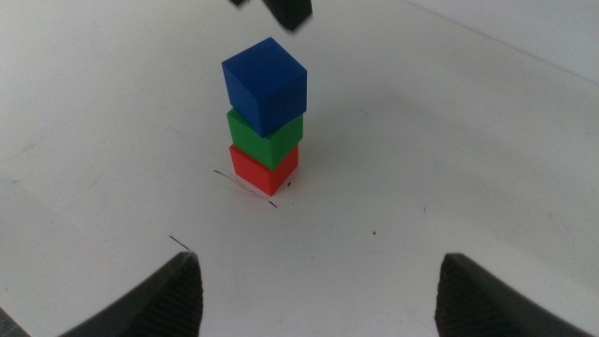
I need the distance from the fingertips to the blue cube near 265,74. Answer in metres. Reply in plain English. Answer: Something like 0.242 m.
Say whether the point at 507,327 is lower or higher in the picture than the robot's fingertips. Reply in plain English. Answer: The point at 507,327 is lower in the picture.
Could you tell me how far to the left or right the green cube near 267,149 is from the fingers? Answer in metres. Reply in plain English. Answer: It's 0.035 m left.
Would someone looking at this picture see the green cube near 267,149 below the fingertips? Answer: No.
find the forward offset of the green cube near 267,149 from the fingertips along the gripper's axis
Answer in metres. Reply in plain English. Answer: I'd say 0.256 m.
